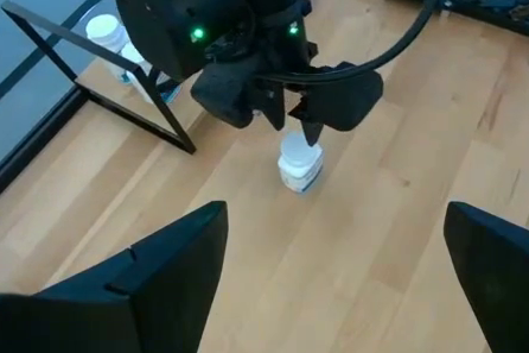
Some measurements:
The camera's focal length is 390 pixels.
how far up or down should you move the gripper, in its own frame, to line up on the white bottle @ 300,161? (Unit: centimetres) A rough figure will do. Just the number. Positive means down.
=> 9
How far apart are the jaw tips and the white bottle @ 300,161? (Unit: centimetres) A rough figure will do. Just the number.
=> 31
